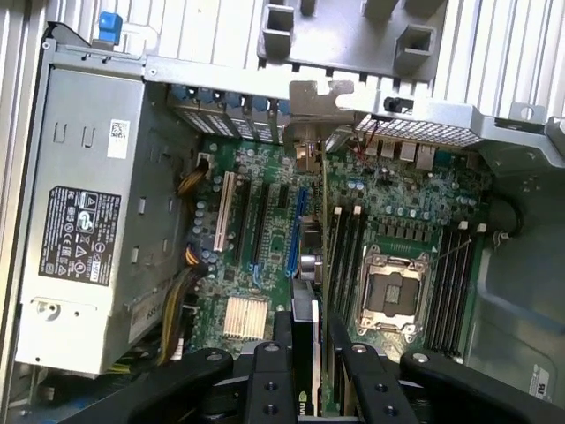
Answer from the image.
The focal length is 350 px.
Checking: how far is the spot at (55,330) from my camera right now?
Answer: 246 mm
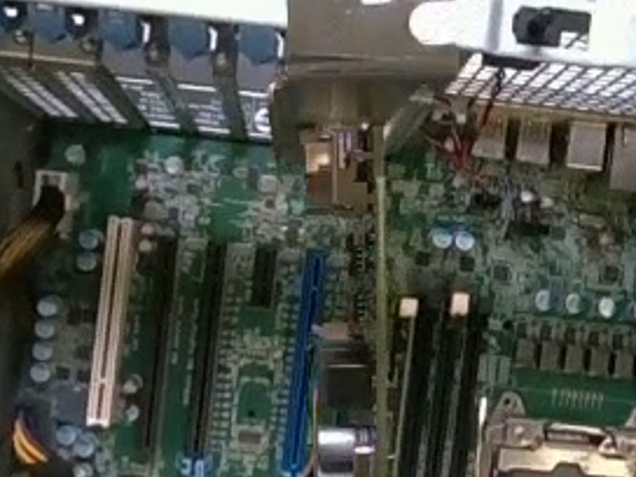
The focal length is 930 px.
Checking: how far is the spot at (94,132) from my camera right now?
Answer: 384 mm
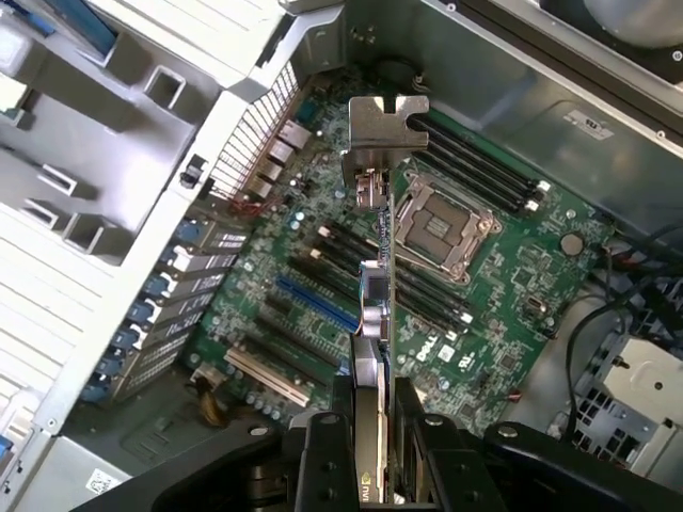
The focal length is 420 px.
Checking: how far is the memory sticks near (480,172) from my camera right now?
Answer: 381 mm
